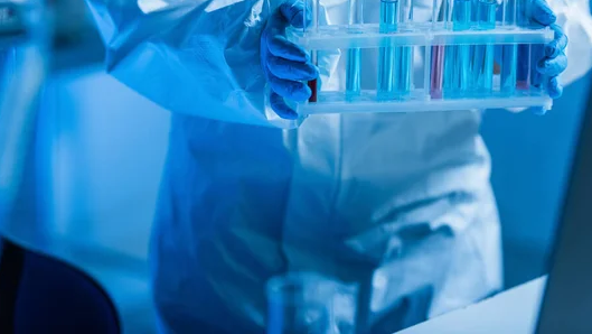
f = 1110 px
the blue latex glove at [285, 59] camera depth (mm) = 1043
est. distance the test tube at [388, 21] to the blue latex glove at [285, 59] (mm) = 108
